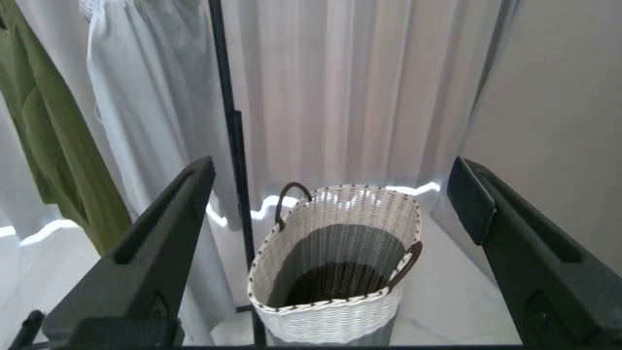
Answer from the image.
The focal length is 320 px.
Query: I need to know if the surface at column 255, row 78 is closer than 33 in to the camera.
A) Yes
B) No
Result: B)
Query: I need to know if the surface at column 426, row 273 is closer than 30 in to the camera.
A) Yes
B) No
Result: B)
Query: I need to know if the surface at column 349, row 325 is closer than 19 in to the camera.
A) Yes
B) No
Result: B)
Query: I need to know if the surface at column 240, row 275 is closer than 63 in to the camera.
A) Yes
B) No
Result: A)
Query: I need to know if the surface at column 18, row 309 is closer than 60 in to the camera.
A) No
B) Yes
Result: B)
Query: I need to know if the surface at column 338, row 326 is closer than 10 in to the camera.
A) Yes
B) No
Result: B)
